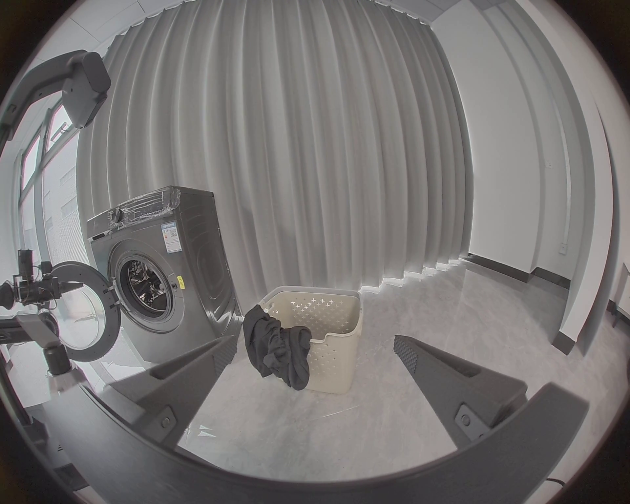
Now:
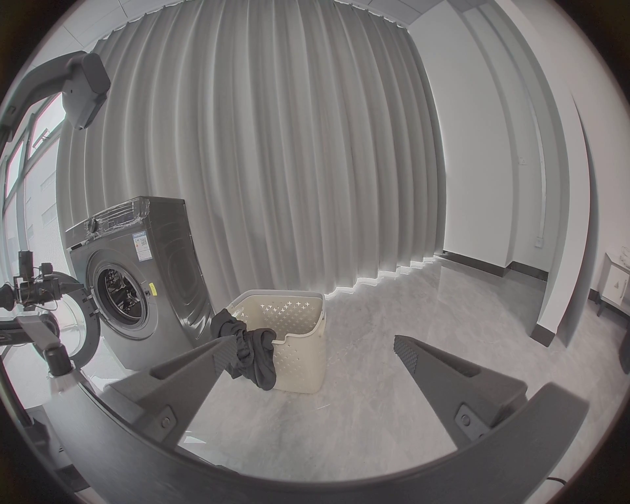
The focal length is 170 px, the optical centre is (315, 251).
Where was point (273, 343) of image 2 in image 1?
[310, 341]
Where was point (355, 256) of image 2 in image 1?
[383, 256]
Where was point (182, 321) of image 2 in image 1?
[209, 315]
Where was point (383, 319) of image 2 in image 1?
[411, 320]
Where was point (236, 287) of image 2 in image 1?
[263, 283]
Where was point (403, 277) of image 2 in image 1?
[428, 279]
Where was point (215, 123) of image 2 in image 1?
[245, 116]
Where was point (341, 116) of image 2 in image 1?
[372, 113]
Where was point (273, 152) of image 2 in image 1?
[304, 147]
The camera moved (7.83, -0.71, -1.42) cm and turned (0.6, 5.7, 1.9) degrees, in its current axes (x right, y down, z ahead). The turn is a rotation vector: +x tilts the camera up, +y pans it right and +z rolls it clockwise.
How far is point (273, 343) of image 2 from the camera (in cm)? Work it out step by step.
In image 1: (310, 341)
Lens distortion: too large to triangulate
Depth ~ 46.8 cm
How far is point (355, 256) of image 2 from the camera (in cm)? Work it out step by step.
In image 1: (383, 256)
Lens distortion: small
Without the rotation = (383, 256) rotated by (-0.6, -5.7, -1.9) degrees = (364, 256)
Parallax in x = 364 - 355 = 9 px, too small to triangulate
Depth ~ 128.5 cm
